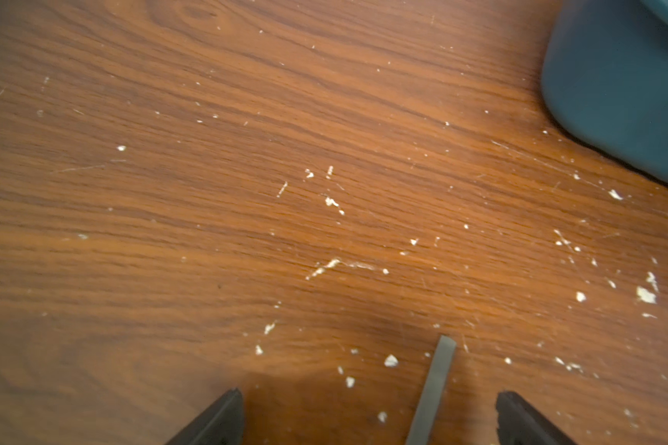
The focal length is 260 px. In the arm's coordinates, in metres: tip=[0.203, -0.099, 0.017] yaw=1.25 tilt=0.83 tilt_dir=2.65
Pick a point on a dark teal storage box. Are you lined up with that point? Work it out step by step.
Dark teal storage box: pixel (639, 79)
Going straight down, the gripper lands at: (363, 392)
Offset right in the image ~ 0.121 m
Offset up in the image ~ 0.125 m
Image right, in the arm's axes = (cos(yaw), sin(yaw)) = (cos(1.25), sin(1.25)) = (0.315, 0.949)
Image up, in the arm's axes = (-sin(yaw), cos(yaw)) = (-0.949, 0.315)
Move = offset right * image right + offset up * image up = 0.121 * (0.315, 0.949) + 0.125 * (-0.949, 0.315) = (-0.081, 0.154) m
Goal = tip + move = (0.203, -0.099) + (-0.081, 0.154) = (0.122, 0.055) m
Length of the move = sqrt((-0.081)**2 + 0.154**2) = 0.174 m
Lined up (within 0.02 m)? 0.174 >= 0.02, so no
